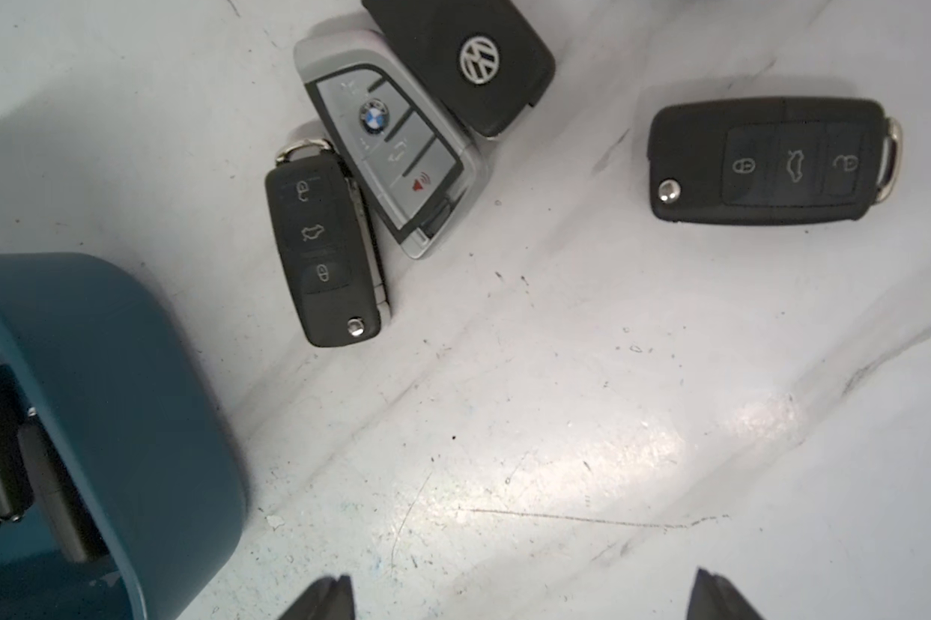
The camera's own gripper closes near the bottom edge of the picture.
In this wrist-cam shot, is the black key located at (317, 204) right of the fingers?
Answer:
no
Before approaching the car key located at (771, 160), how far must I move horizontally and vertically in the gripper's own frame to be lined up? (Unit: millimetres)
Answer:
right by 68, up by 62
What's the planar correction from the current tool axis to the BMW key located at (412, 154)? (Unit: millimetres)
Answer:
left by 38, up by 59
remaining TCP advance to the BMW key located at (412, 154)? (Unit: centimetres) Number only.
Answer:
10.6
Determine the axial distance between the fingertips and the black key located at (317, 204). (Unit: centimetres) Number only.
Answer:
10.7
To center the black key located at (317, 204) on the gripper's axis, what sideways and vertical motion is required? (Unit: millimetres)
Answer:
left by 72, up by 43
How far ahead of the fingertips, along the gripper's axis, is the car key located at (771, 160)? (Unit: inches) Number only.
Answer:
3.3
